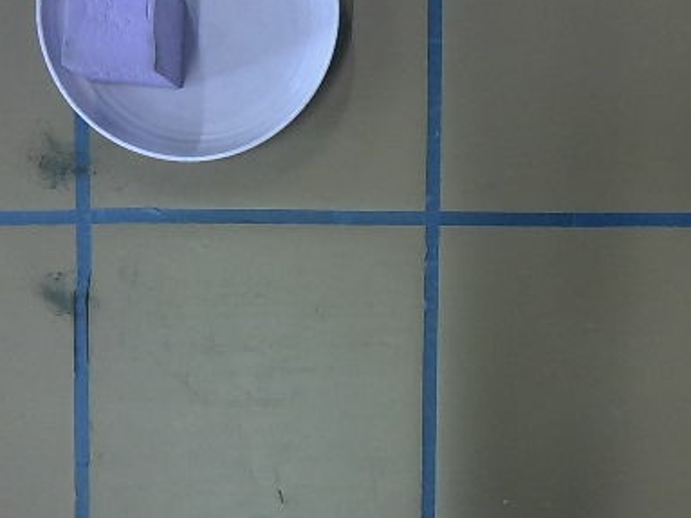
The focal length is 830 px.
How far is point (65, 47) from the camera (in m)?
0.510
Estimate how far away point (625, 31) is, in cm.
57.6
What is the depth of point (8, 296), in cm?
57.6
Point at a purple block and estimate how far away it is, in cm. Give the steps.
Position in the image: (121, 11)
Opposite edges: (63, 23), (182, 29)
Apparent size = √((182 − 63)² + (29 − 23)²) = 119 px
Actual size ≈ 7.2 cm
Depth = focal length × actual size / apparent size = 830 × 7.2 / 119 = 50.2 cm
